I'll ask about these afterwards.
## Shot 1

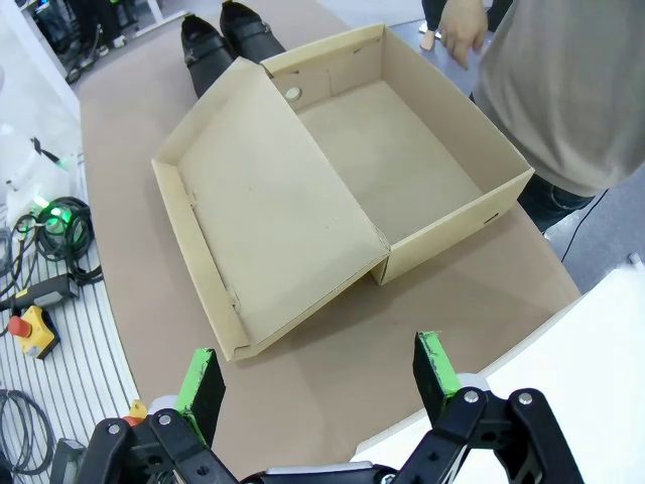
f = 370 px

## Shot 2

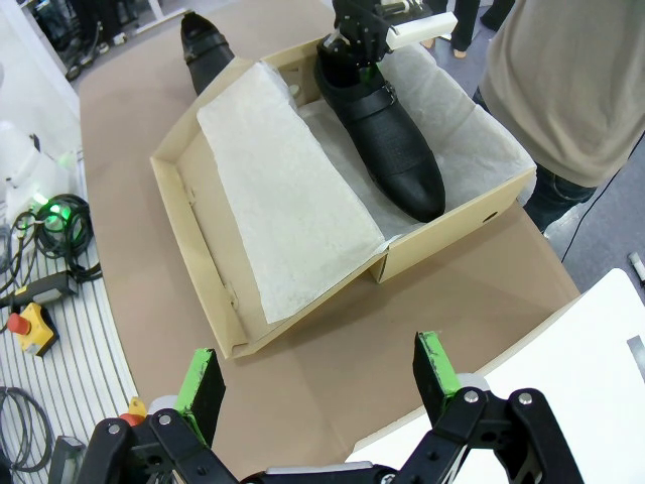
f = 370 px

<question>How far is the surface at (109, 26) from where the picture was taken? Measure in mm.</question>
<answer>2082</answer>
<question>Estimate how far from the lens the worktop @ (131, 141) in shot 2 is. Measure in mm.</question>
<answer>582</answer>
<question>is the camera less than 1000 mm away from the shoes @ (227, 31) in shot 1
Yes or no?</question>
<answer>yes</answer>
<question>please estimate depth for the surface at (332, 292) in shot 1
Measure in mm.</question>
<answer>358</answer>
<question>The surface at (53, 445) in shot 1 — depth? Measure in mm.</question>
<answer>494</answer>
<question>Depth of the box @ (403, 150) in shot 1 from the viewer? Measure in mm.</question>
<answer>528</answer>
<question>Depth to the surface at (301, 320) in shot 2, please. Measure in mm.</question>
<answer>445</answer>
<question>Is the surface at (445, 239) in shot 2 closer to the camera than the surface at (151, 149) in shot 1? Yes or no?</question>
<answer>yes</answer>
